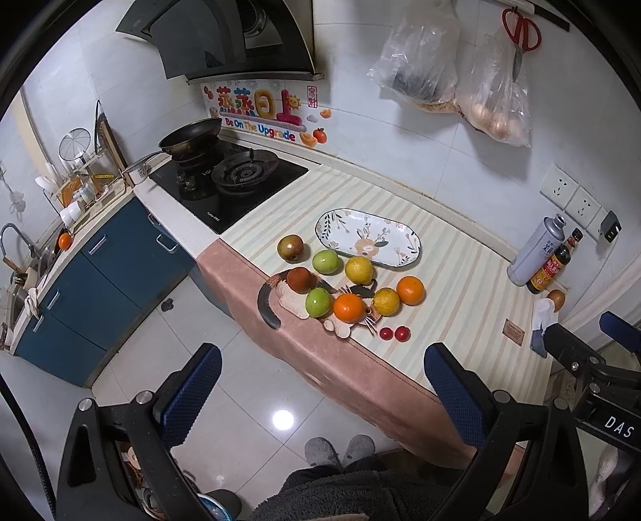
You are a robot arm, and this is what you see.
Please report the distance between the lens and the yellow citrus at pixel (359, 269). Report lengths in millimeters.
536
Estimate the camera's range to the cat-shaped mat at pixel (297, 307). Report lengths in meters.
0.543
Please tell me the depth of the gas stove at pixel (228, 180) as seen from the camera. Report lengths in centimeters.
79.2
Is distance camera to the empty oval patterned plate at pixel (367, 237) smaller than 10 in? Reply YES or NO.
NO
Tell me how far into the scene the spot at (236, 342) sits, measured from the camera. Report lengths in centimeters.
129.0
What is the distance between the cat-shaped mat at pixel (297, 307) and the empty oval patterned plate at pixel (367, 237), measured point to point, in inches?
10.5
